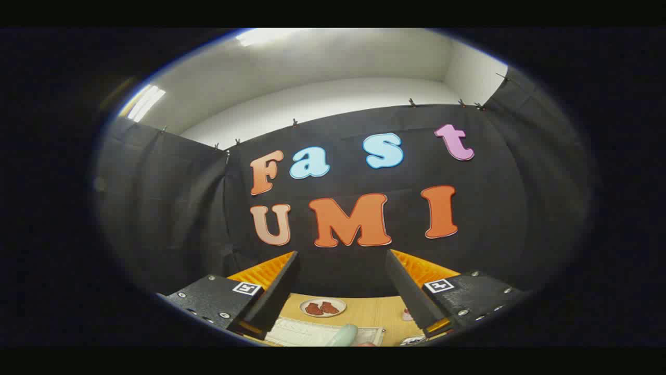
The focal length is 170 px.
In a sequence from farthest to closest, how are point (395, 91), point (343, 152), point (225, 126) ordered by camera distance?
point (225, 126), point (395, 91), point (343, 152)

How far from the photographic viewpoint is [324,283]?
0.708 metres

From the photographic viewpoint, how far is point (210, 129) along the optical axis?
1521 millimetres

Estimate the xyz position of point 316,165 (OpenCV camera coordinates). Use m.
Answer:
(-0.105, -0.160, 0.824)

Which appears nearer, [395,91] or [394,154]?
[394,154]

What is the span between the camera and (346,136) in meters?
0.809

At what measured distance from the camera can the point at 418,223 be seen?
640 mm

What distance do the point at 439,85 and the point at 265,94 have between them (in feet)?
6.131

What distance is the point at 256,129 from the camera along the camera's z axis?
134.5 cm

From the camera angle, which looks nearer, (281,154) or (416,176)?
(416,176)

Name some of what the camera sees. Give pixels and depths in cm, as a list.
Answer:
- small round white plate (322, 307): 62.6 cm
- wooden table (374, 312): 55.9 cm

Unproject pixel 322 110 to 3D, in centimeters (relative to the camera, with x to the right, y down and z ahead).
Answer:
(-12.6, -80.3, 126.7)

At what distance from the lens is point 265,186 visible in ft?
2.950

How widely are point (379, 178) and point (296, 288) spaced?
748mm

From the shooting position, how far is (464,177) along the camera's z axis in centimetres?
61.3

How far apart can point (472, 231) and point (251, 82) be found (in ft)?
7.183

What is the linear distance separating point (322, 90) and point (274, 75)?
20.99 inches

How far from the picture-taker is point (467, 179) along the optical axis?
0.607 meters
